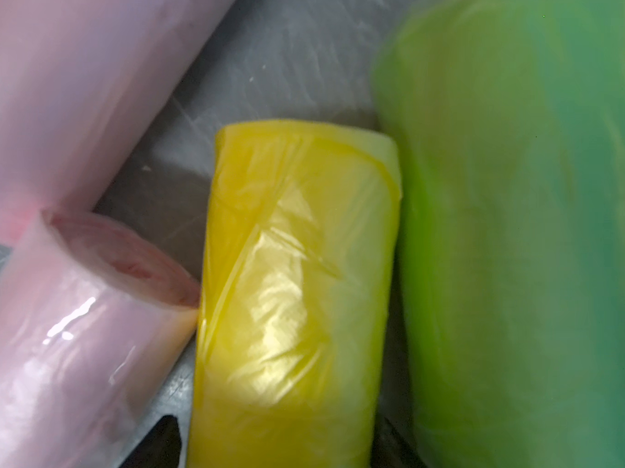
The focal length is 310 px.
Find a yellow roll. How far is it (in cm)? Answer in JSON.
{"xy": [288, 298], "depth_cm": 6.6}
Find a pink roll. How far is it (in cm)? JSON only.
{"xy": [55, 369], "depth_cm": 6.5}
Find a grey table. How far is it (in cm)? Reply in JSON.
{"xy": [270, 60], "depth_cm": 10.7}
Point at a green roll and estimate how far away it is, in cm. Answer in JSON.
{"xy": [522, 274], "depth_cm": 6.7}
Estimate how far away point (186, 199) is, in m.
0.109
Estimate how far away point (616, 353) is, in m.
0.066
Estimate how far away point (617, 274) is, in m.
0.066
